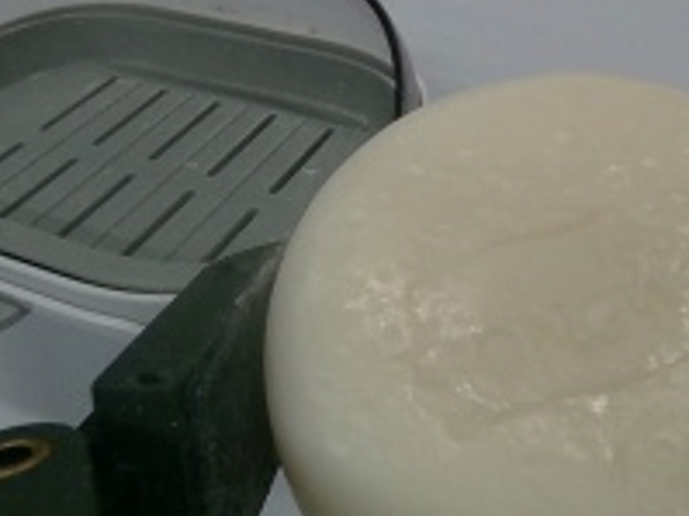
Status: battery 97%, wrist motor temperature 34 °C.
1. What is the distance between the camera and the round cream-white soap bar @ (576, 365)? In centimeters, please. Leave out the unit.
6.8
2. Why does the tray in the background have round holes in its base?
The holes in the tray are long, narrow slots, not round.
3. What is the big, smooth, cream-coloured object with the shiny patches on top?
A bar of soap
4. Work out how far the point at (188, 341) is from the camera's viewpoint. In centimeters, please. Leave out the unit.
7.7
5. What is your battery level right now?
97%
6. Report the depth value at the point at (476, 199). In centimeters, please. Leave out the unit.
7.8
7. The point @ (109, 157) — depth? In centimeters, please. Leave out the unit.
18.7
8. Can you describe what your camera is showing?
A rounded cream-white bar of soap is close to the camera beside a dark green gripper part, with a grey-green slotted tray behind it on a pale surface.
